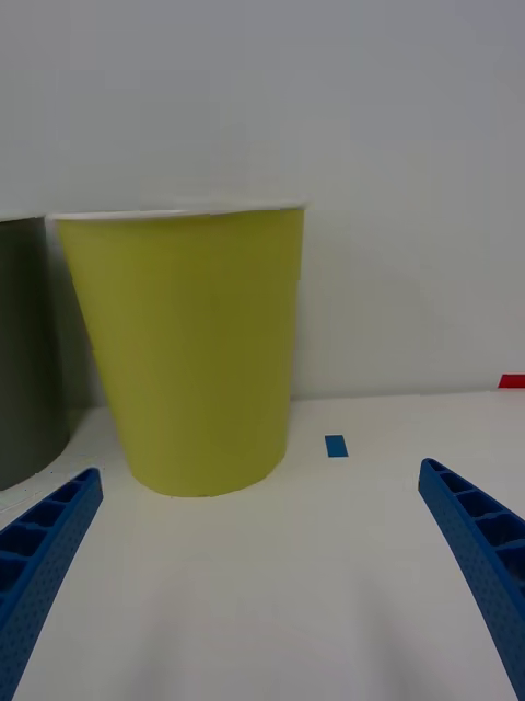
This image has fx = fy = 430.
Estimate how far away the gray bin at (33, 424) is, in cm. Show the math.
Actual size: about 23.1 cm
Opposite edges: (34, 218), (34, 472)
Size in the image = 472 - 218 = 254 px
Distance = focal length * actual size / size in the image = 430 * 23.1 / 254 = 39.1 cm
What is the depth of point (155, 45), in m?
0.386
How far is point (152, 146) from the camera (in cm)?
41.7
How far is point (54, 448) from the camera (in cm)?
42.1
